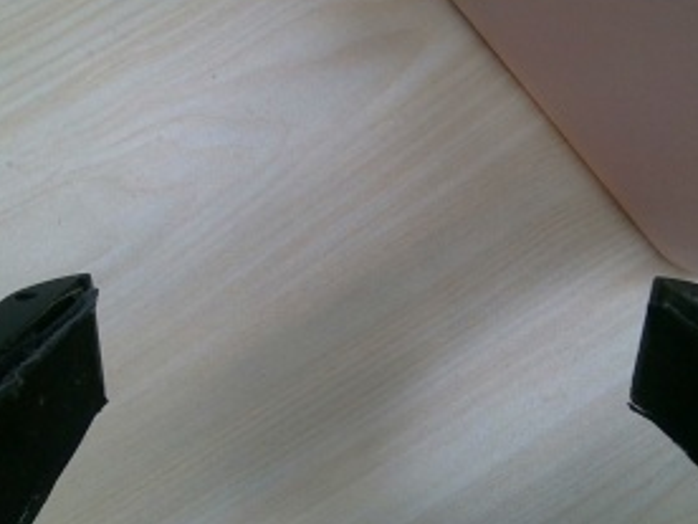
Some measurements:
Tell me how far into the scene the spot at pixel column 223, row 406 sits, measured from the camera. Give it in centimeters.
17.1 cm
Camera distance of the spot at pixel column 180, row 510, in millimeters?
167 mm
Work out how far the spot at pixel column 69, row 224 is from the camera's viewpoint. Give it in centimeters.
17.7 cm
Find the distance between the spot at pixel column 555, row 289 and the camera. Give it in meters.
0.180 m
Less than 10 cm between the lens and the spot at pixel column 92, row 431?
nope
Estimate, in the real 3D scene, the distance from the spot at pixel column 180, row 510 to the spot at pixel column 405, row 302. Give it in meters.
0.096 m
